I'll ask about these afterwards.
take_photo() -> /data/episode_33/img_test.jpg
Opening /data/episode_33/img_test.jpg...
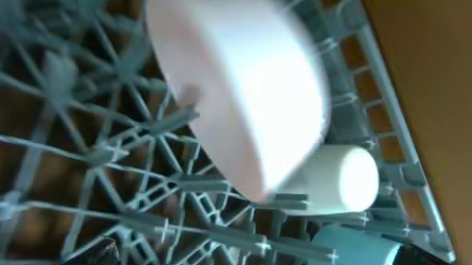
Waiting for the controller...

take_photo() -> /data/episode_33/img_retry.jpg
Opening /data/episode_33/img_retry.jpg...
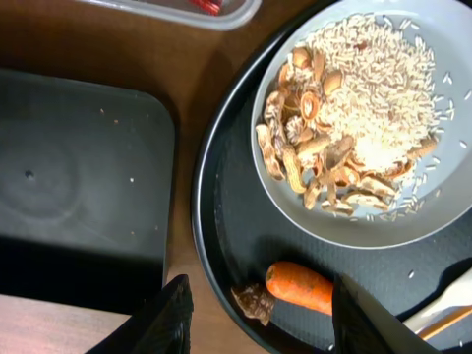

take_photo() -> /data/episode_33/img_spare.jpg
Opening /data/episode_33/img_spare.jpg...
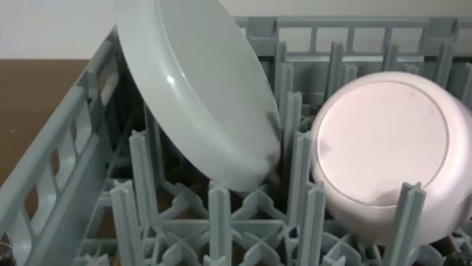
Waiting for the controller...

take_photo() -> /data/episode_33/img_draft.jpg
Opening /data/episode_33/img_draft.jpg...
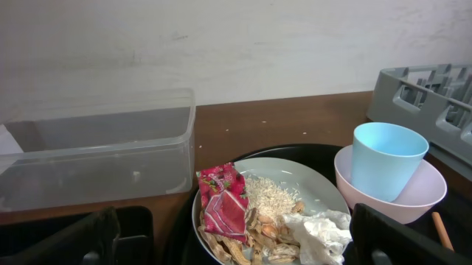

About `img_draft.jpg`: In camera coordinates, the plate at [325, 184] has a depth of 13.0 inches.
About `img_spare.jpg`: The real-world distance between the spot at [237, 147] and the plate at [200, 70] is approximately 2.2 inches.
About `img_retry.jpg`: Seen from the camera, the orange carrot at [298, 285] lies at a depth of 10.6 inches.
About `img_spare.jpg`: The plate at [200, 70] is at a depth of 11.2 inches.
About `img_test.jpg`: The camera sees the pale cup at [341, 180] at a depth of 9.6 inches.
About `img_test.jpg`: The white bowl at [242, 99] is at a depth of 5.2 inches.
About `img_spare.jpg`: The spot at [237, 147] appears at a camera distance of 11.4 inches.
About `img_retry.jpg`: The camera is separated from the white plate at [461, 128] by 8.9 inches.
